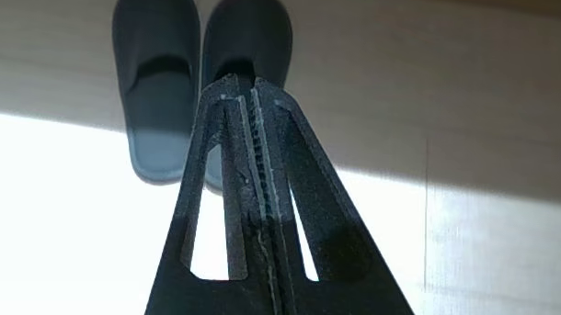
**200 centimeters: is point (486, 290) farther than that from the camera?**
no

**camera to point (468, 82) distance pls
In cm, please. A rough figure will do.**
79

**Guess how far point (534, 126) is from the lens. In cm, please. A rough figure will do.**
78

